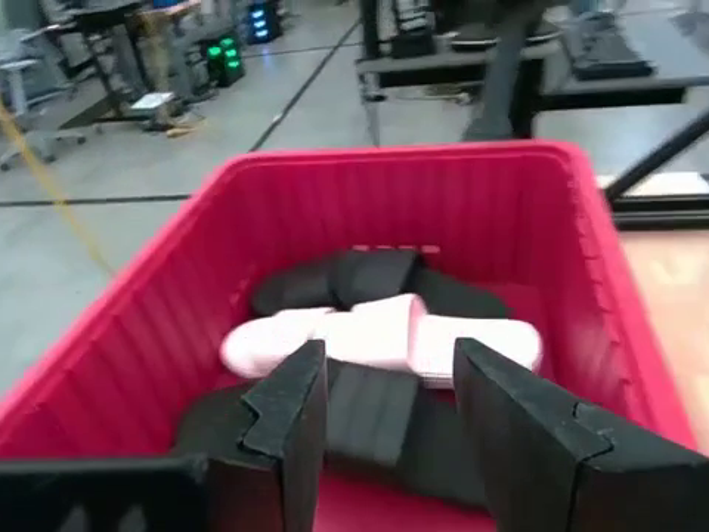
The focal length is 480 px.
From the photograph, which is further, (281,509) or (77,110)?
(77,110)

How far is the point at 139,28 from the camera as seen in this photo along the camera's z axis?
4.055 meters

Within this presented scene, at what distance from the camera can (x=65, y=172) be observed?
11.685 ft

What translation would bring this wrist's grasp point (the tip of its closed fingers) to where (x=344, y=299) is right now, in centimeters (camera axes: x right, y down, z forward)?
(-2.1, 2.1, 48.7)

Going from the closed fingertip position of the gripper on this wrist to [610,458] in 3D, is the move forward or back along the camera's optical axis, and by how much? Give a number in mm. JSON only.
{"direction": "back", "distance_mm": 53}

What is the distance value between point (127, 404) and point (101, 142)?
4.230 metres

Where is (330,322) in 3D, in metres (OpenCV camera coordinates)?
(-0.029, 0.066, 0.551)

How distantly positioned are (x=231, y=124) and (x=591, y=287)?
3.939m

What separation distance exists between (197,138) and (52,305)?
1.964m

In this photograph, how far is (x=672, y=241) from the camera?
0.700 meters

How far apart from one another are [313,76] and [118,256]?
294.3cm

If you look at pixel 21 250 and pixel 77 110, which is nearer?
pixel 21 250

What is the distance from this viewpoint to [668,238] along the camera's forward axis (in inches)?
27.74

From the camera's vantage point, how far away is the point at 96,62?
3.968 meters

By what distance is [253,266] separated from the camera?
26.48 inches

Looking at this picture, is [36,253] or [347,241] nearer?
[347,241]

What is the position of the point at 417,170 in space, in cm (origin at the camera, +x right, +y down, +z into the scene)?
(7.7, -11.7, 59.2)

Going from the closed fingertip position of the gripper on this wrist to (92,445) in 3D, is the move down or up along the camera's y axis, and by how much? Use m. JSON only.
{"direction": "down", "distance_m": 0.130}

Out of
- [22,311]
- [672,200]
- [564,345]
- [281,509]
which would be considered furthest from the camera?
[22,311]

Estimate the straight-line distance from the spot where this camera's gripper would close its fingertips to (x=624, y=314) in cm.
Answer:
27.9

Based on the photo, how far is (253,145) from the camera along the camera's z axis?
11.598ft

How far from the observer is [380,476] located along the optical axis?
0.398 meters

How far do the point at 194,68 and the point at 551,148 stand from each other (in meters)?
4.805

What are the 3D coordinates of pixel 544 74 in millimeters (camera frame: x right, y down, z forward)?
(423, -427, 1072)

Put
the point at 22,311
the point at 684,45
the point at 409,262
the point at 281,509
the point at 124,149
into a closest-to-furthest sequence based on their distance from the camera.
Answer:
the point at 281,509 → the point at 409,262 → the point at 684,45 → the point at 22,311 → the point at 124,149

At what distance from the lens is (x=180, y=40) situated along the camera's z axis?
14.606ft

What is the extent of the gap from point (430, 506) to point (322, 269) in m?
0.320
